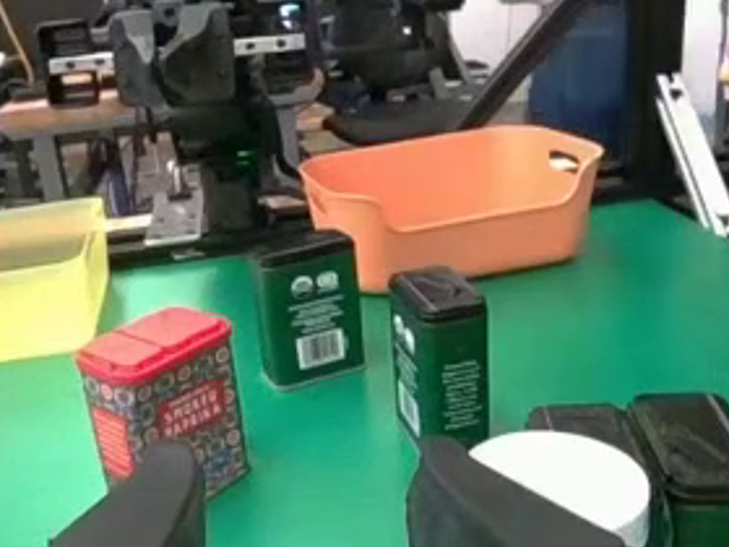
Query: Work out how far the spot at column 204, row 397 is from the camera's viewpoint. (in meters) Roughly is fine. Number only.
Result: 0.43
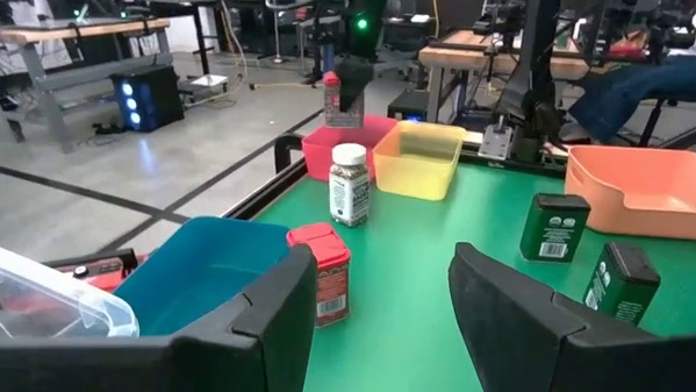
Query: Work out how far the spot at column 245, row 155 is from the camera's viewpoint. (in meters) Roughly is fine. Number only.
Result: 2.82
